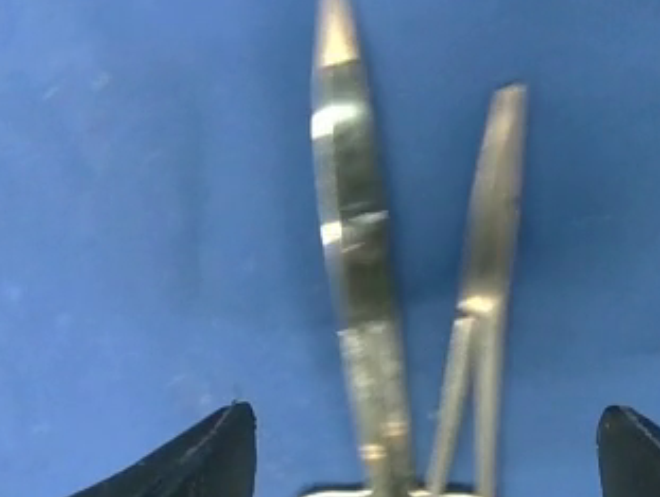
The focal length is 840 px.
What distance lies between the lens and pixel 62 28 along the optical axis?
156mm

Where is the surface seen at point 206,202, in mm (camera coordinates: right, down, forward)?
(-23, -8, 164)

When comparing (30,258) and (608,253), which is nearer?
(608,253)

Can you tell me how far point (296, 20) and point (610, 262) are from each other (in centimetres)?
7.0

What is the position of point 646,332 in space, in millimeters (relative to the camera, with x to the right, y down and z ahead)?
(61, 16, 155)

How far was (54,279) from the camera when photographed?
0.586ft

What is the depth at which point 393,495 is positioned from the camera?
0.600 ft

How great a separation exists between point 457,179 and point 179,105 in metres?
0.052

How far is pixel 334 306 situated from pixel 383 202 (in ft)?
0.081

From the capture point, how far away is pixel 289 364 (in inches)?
6.89

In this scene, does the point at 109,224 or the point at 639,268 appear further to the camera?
the point at 109,224

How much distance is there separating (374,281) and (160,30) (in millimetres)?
58

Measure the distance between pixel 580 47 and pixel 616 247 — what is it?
0.121ft

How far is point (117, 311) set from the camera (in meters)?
0.179

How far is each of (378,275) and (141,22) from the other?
6.1cm

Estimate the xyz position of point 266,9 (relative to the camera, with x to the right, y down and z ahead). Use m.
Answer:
(-0.010, -0.040, 0.147)

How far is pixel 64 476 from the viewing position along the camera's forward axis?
0.201 m

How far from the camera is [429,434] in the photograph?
0.575 ft

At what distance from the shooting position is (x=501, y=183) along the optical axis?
150 millimetres

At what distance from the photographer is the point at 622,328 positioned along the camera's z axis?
0.511 feet

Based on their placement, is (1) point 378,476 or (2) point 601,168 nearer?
(2) point 601,168
